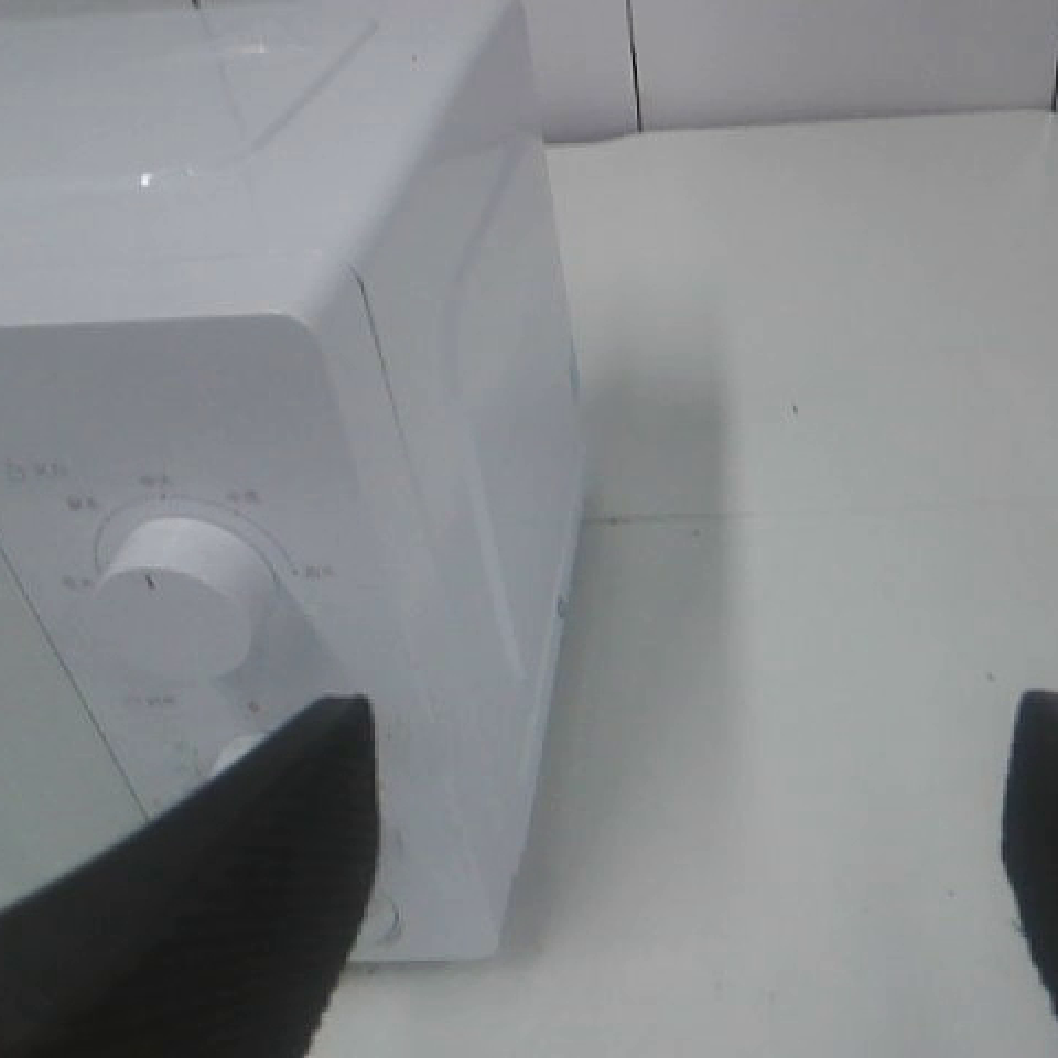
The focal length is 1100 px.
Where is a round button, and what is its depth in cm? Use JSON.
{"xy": [186, 594], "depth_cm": 25.6}
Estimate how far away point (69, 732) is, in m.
0.31
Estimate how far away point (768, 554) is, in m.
0.55
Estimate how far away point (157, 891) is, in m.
0.08
